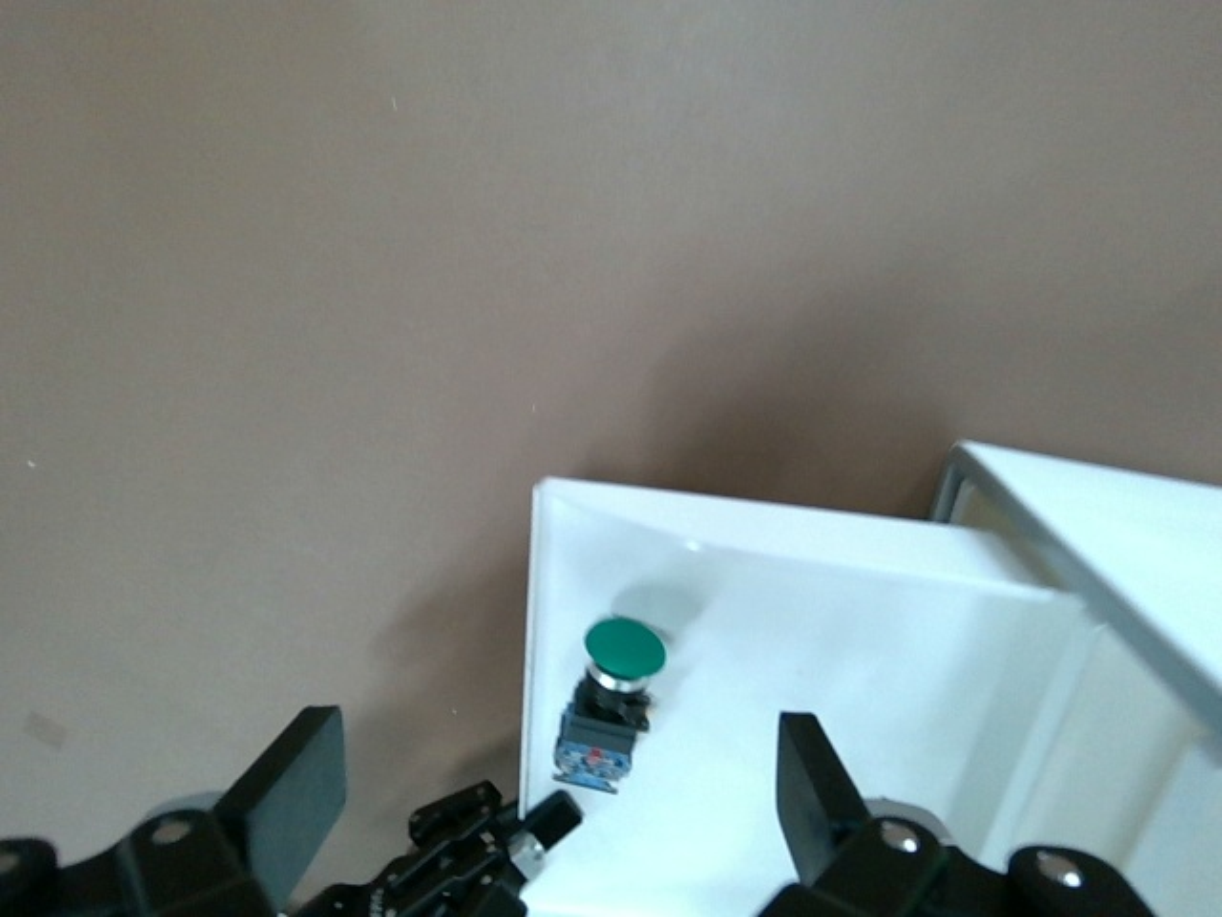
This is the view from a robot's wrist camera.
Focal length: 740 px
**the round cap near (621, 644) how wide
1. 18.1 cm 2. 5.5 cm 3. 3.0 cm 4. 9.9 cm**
3

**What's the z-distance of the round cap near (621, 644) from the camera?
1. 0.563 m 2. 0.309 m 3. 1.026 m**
2

